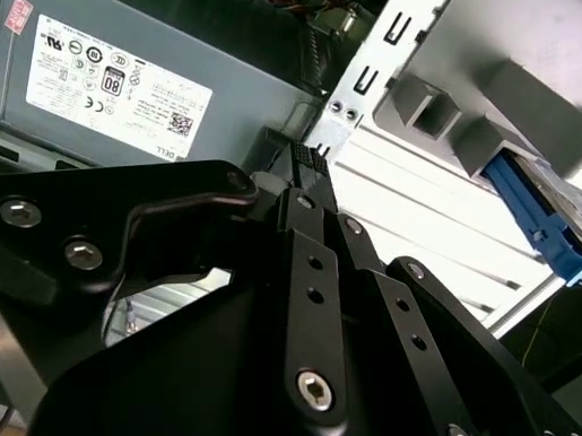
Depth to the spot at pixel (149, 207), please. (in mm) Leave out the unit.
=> 90
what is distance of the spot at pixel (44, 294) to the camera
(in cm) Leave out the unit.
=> 6.6
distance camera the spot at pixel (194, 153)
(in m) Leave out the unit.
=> 0.212
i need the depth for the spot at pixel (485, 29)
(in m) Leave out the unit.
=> 0.323
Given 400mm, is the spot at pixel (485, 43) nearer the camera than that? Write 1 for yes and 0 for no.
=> 1
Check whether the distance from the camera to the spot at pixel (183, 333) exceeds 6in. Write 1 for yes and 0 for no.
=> 0
